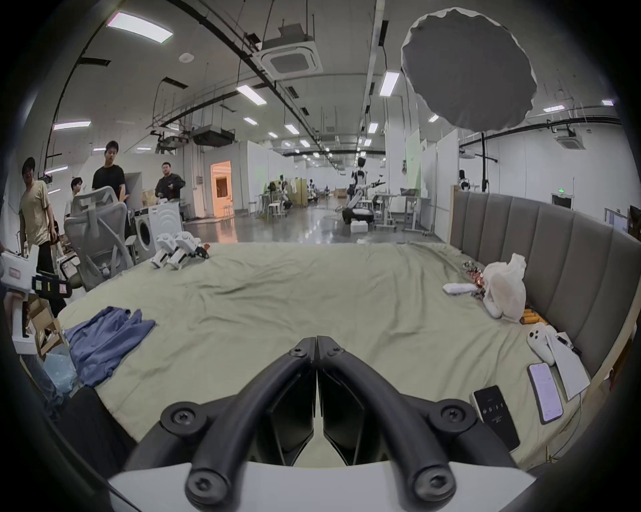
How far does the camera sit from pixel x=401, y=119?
466.2 cm.
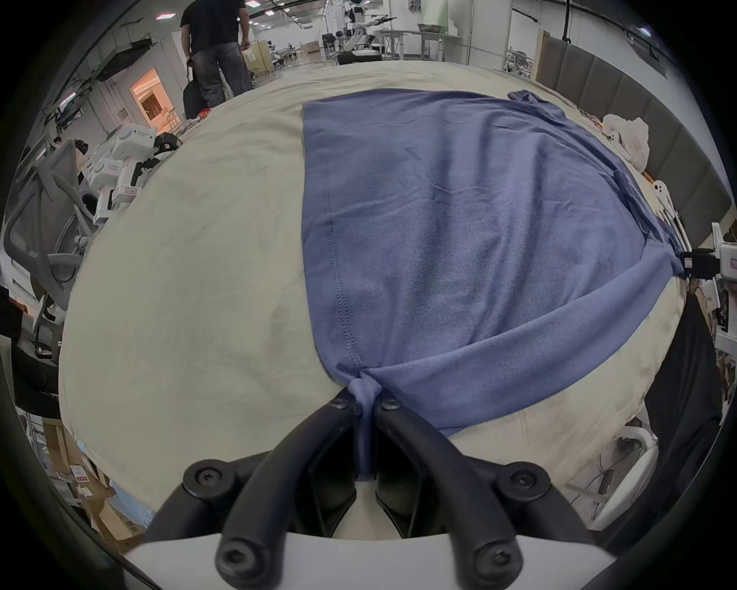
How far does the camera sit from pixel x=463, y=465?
4.9 cm.
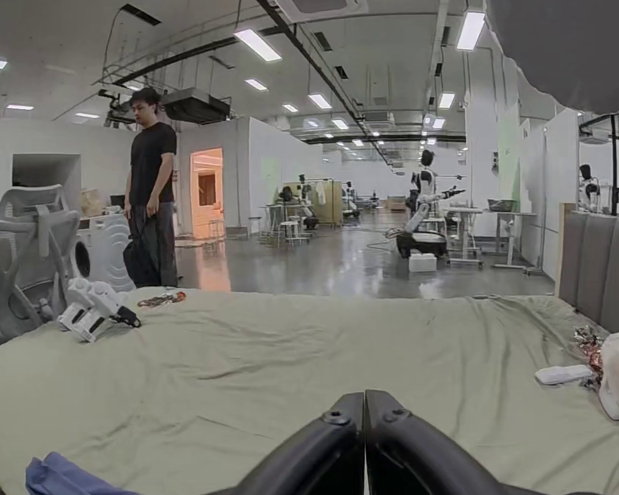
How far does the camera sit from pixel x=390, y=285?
307.9 cm.
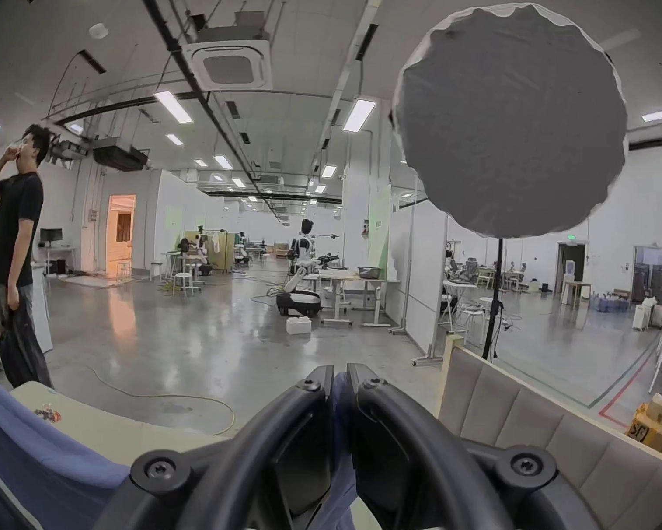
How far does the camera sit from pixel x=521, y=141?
54.4 cm.
